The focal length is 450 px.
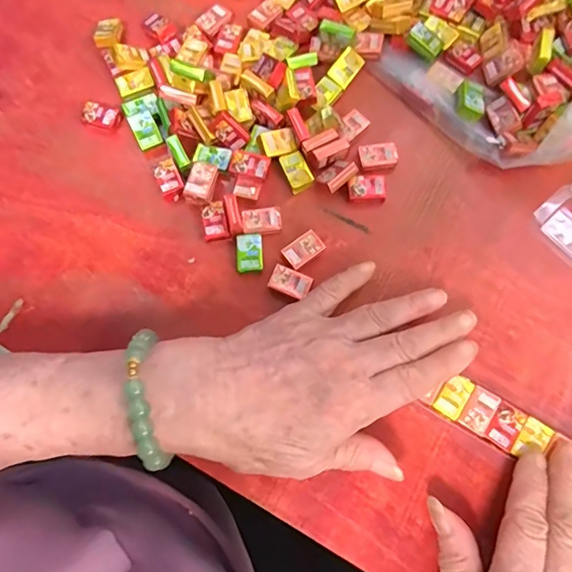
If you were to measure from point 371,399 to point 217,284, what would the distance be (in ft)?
0.403

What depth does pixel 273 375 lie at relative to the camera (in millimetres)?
222

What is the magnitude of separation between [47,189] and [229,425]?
0.715ft

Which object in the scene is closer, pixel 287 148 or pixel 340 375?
pixel 340 375

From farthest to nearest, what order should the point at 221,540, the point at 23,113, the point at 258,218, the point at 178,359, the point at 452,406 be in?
1. the point at 221,540
2. the point at 23,113
3. the point at 258,218
4. the point at 452,406
5. the point at 178,359

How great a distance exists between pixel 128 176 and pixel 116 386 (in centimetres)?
16.4

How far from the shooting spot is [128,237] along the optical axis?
0.991ft

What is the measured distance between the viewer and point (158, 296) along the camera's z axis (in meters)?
0.291

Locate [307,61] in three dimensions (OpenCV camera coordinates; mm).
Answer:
(15, -159, 317)

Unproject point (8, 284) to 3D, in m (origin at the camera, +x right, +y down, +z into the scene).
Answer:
(-0.182, -0.001, 0.293)

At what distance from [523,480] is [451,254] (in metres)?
0.140

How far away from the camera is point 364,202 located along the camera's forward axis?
30.5cm

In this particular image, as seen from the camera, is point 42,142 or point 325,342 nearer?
point 325,342

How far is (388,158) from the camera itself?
12.17 inches

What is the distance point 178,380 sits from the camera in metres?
0.212

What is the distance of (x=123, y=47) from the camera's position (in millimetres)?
319

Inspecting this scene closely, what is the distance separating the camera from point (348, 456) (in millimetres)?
245

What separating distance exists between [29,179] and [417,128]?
0.277 m

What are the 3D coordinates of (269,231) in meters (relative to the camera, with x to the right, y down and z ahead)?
(-0.011, -0.036, 0.296)

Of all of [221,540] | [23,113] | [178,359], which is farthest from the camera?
[221,540]

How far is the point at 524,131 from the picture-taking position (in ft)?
1.014

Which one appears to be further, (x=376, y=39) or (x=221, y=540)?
(x=221, y=540)

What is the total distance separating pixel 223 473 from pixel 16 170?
0.820ft
